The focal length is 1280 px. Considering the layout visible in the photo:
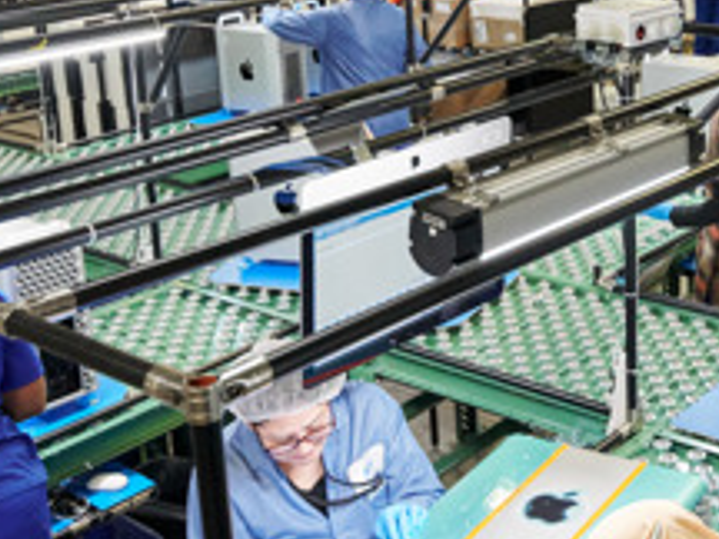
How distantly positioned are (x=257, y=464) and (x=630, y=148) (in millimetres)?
1242

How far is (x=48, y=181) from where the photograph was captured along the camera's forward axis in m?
2.30

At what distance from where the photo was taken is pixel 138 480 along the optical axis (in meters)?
4.31

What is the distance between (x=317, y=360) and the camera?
143 cm

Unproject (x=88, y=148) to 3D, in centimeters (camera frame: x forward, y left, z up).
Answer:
(689, 137, 64)

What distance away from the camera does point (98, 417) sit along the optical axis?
155 inches

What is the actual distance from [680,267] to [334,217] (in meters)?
3.93

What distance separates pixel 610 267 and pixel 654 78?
1.70 m

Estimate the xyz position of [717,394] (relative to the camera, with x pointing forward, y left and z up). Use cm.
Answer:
(346, -99, -35)

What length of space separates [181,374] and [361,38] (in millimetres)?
5472

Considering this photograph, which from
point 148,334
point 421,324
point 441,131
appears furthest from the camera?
point 148,334

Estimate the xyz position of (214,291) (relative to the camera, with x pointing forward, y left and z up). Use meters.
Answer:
(4.60, 0.49, -0.07)

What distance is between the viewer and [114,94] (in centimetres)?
708

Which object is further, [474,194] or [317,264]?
[317,264]

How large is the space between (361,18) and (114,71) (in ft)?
4.47

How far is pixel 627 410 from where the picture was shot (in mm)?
3323

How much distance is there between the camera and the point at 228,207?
530 centimetres

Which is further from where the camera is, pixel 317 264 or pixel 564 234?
pixel 317 264

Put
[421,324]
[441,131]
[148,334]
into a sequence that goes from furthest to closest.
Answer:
[148,334], [441,131], [421,324]

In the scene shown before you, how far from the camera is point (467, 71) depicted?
281cm

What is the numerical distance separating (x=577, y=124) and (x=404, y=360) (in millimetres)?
2029

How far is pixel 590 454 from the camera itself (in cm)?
291
